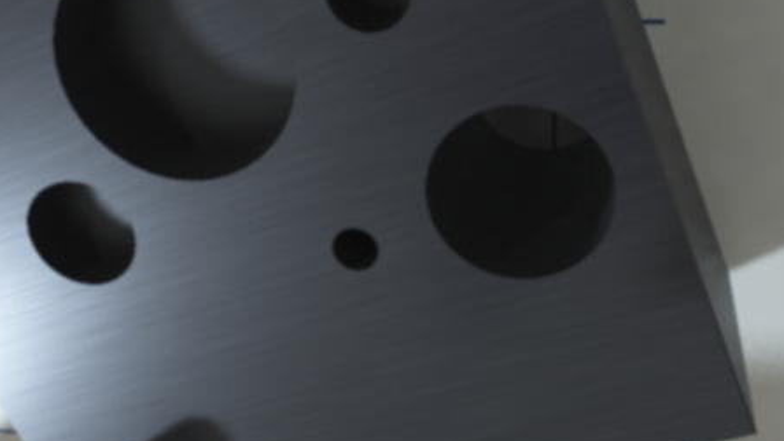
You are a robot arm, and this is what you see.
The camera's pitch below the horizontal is 62°.
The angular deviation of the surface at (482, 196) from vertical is 0°.
